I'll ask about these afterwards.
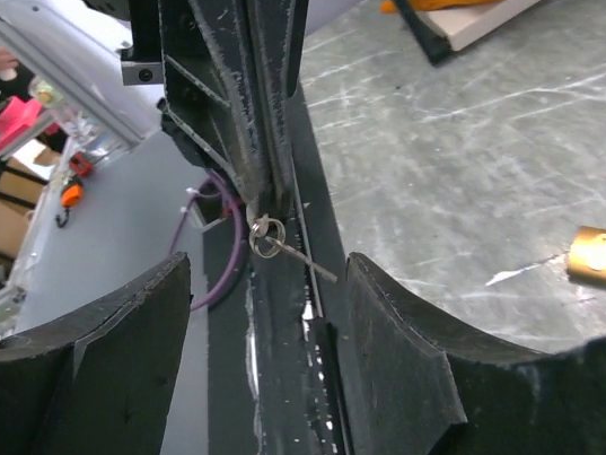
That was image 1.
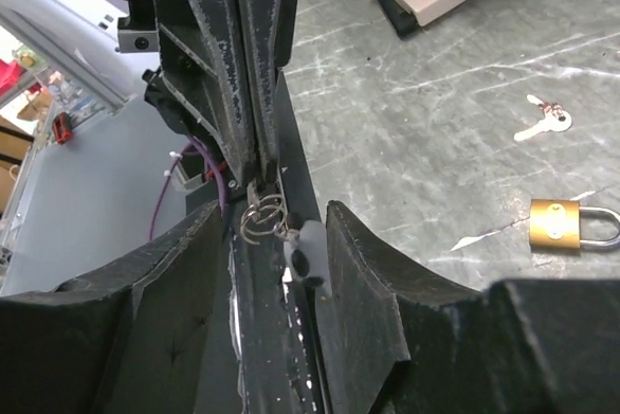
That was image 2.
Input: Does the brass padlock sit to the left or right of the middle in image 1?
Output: right
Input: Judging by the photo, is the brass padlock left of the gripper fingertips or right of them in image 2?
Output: right
